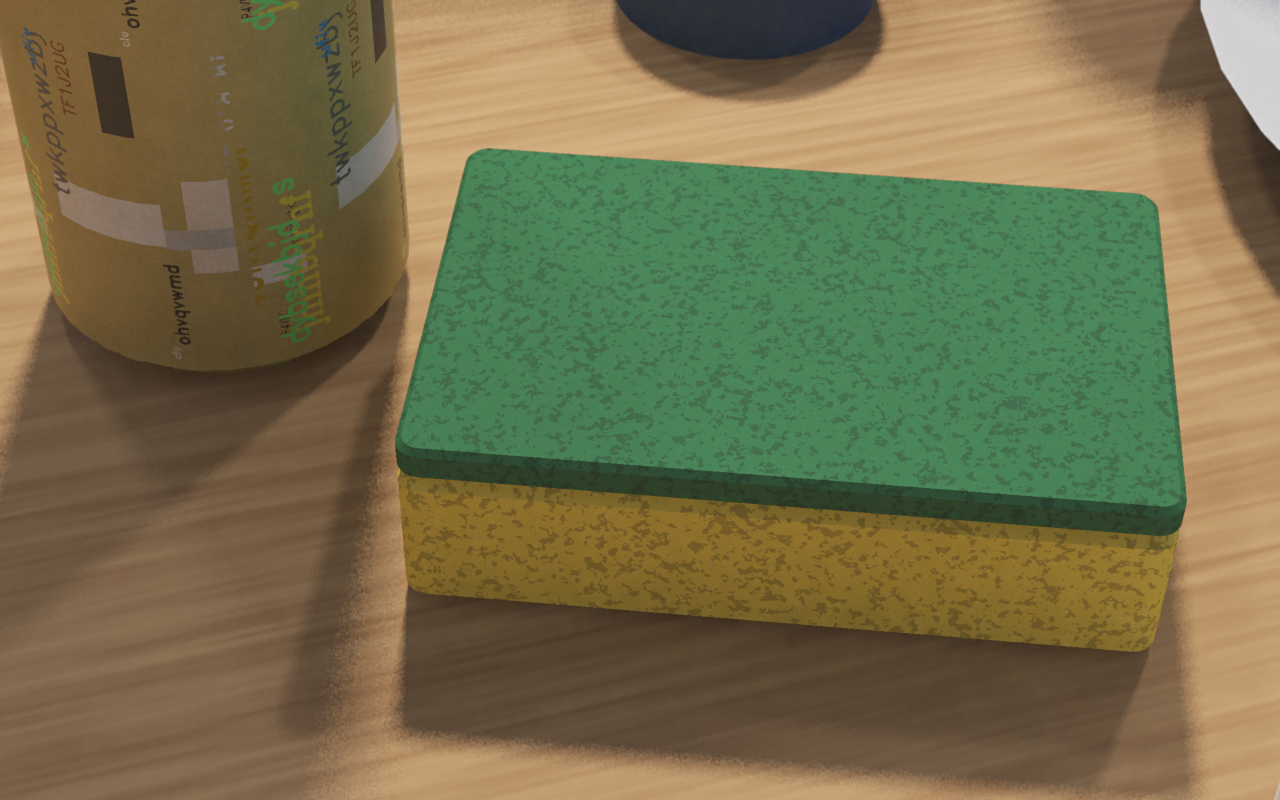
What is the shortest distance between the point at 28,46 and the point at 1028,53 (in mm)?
206

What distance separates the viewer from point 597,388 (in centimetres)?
34.9

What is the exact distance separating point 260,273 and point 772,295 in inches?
3.26

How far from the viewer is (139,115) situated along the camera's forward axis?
354 millimetres

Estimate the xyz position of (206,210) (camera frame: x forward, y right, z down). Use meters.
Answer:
(0.367, -0.068, -0.030)

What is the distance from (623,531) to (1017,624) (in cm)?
6.1

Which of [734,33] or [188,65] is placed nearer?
[188,65]

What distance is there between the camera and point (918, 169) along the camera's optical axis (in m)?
0.44

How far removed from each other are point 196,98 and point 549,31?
0.439 feet

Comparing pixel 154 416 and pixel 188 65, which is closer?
pixel 188 65

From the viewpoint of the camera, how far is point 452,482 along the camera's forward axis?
0.34m

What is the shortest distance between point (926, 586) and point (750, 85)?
0.15 metres

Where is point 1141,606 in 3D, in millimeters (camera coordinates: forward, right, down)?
(345, 74, 30)

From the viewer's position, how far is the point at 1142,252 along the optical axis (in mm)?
373

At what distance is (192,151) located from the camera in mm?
359

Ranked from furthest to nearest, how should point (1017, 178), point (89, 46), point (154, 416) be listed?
point (1017, 178), point (154, 416), point (89, 46)

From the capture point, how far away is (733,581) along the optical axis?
350mm

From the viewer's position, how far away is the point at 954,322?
1.183 ft

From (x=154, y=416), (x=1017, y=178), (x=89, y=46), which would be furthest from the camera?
(x=1017, y=178)

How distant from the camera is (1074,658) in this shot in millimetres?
353

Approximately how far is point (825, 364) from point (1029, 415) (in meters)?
0.03

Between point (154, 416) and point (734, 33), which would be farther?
point (734, 33)

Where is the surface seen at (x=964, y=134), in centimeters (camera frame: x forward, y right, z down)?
(45.0, 6.2, -5.1)
